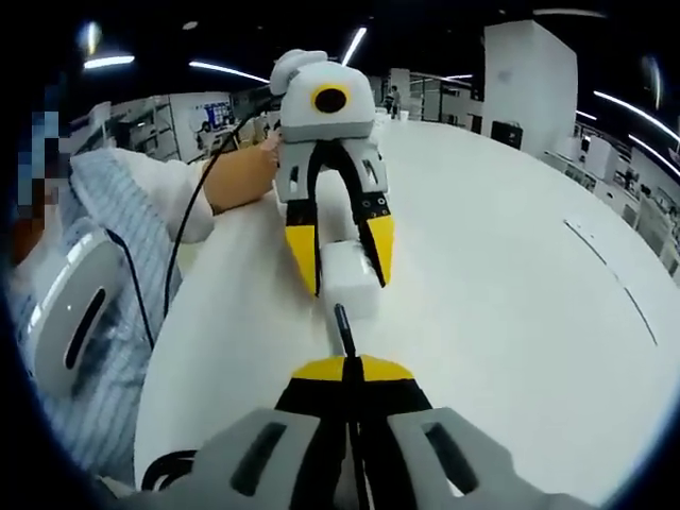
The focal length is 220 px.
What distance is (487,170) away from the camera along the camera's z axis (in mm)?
462

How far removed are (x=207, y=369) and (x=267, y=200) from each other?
276mm

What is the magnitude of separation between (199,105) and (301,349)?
642.0 centimetres

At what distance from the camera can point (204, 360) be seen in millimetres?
127

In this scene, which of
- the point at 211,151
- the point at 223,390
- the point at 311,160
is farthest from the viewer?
the point at 211,151

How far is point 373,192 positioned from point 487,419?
179 mm

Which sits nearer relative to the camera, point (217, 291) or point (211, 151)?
point (217, 291)

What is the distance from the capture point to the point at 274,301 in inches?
6.85

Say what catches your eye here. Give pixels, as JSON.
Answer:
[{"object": "Type-C cable", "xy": [343, 330]}]

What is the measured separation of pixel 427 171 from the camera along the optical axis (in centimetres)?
42.0

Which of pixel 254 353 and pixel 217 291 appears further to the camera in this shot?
pixel 217 291

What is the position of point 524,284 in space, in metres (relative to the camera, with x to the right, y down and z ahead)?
(0.169, 0.024, 0.172)

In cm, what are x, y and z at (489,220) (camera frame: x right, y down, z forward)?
(18.9, -5.4, 26.4)

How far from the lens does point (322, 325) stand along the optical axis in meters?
0.15

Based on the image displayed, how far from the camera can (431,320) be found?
154mm

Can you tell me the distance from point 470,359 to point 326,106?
0.21m

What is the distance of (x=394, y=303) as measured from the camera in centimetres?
16.9

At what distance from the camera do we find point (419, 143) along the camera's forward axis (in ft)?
2.21
